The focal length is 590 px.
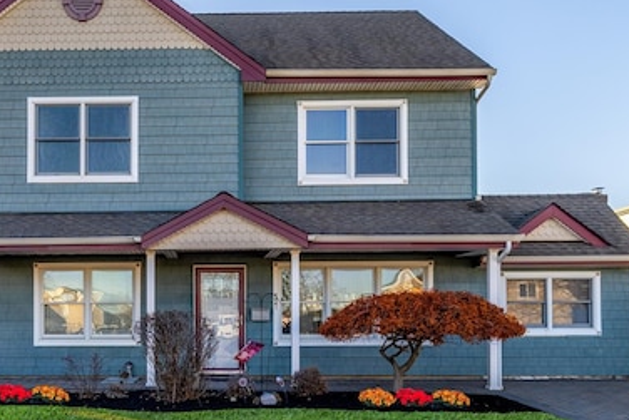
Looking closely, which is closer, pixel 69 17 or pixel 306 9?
pixel 69 17

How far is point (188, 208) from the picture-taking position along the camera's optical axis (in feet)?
37.8

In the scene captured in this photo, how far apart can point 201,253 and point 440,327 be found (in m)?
4.98

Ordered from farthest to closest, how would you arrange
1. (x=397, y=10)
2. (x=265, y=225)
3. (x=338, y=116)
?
1. (x=397, y=10)
2. (x=338, y=116)
3. (x=265, y=225)

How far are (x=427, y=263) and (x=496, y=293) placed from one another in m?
1.71

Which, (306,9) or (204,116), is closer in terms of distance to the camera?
(204,116)

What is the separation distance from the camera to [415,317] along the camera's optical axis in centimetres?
932

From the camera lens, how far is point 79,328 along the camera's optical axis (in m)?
11.6

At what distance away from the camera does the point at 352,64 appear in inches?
484

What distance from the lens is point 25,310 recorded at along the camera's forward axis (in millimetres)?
11368

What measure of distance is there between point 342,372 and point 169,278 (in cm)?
399

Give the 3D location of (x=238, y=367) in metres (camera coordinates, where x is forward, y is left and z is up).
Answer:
(11.70, 1.54, -3.16)

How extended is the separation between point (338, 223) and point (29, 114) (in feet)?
21.5

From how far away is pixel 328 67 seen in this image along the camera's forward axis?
1203cm

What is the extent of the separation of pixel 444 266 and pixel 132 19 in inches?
320

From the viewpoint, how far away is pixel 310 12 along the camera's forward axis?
15.6 meters

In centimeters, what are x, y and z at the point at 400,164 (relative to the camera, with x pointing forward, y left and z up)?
(1265, -175, 94)

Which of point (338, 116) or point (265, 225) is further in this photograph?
point (338, 116)

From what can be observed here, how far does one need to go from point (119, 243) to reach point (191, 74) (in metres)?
3.77

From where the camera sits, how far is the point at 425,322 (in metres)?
9.29

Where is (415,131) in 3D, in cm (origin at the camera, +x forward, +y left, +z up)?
(1271, -206, 164)

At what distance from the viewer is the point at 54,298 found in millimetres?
11610

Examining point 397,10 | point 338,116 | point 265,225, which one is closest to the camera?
point 265,225
